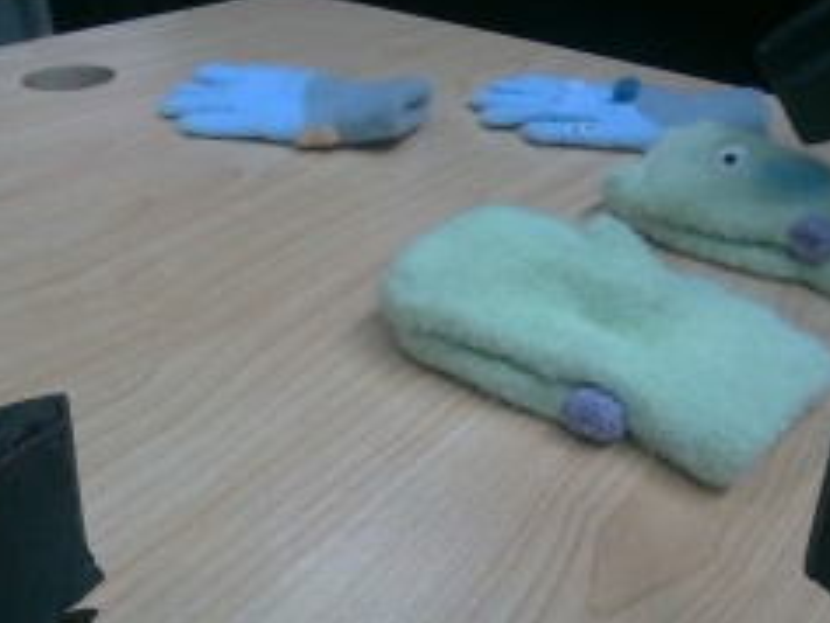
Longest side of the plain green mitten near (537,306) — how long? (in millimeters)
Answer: 107
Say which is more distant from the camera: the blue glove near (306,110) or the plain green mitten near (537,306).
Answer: blue glove
